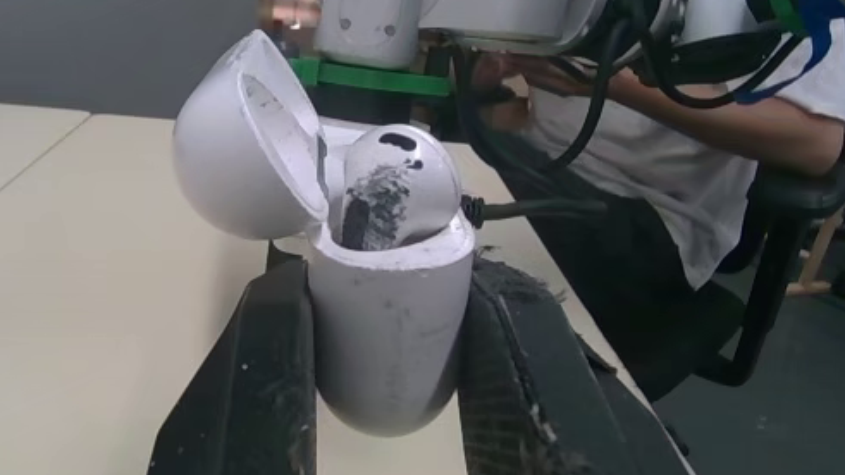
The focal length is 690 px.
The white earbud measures 14 mm across.
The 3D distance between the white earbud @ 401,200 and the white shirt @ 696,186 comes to 1037 mm.
